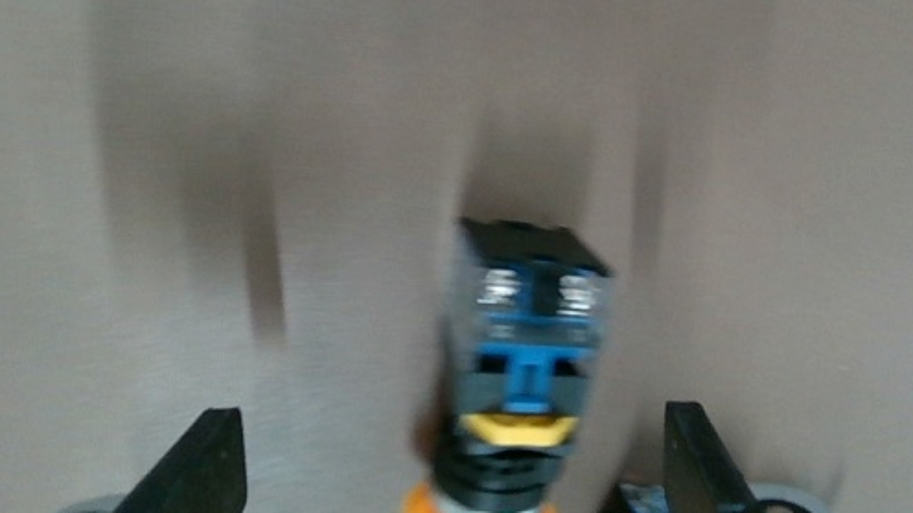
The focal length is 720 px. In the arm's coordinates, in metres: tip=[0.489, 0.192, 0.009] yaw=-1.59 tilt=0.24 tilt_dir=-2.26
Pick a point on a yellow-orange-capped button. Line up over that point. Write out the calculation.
Yellow-orange-capped button: pixel (516, 388)
Spot straight below the gripper: (457, 422)
Error right in the image: about 0.012 m
Error up in the image: about 0.014 m
Image right, in the arm's axes = (cos(yaw), sin(yaw)) = (cos(-1.59), sin(-1.59)) = (-0.019, -1.000)
Image up, in the arm's axes = (-sin(yaw), cos(yaw)) = (1.000, -0.019)
Move = error right * image right + error up * image up = 0.012 * (-0.019, -1.000) + 0.014 * (1.000, -0.019) = (0.014, -0.012) m
New position = tip + move = (0.489, 0.192) + (0.014, -0.012) = (0.503, 0.180) m
Distance to move = sqrt(0.014^2 + (-0.012)^2) = 0.018 m
Lined up to begin with (within 0.02 m)? 0.018 < 0.02, so yes
